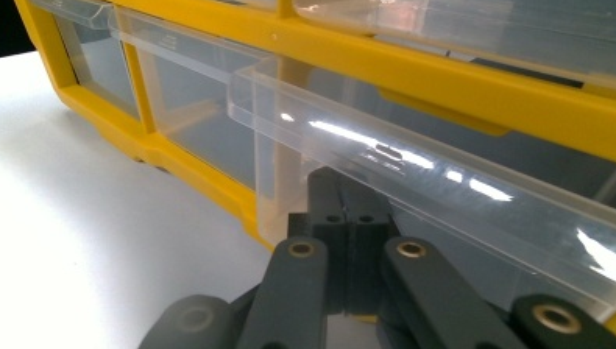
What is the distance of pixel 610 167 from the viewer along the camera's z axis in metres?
0.07

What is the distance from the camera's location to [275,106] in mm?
89

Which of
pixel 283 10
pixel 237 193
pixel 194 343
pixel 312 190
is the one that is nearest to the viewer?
pixel 194 343

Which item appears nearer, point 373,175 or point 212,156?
point 373,175

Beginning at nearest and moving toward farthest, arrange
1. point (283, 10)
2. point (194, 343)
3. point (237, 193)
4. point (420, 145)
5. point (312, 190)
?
point (194, 343), point (420, 145), point (312, 190), point (283, 10), point (237, 193)

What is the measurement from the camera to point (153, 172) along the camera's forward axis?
23.5 cm

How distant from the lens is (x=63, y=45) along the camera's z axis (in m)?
0.27

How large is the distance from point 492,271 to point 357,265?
0.04 meters

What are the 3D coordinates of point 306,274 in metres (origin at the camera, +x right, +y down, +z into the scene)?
(0.000, 0.019, 0.063)

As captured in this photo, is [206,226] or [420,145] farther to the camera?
[206,226]

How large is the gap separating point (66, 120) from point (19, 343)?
0.679ft

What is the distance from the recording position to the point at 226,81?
0.14 meters

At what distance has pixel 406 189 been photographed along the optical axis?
7.5cm

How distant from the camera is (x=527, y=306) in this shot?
0.06 meters

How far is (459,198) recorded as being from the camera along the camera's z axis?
0.07 meters

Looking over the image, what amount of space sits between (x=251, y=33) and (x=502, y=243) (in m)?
0.11

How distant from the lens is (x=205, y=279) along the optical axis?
0.17 meters

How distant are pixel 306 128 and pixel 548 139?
0.191 ft

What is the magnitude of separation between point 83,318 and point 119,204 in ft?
0.25

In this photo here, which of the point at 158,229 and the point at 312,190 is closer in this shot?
the point at 312,190

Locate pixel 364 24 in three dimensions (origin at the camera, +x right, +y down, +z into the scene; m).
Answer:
(0.018, -0.047, 0.105)

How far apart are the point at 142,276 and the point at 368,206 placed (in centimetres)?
13.5

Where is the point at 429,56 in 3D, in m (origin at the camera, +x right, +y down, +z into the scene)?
(0.033, -0.032, 0.093)
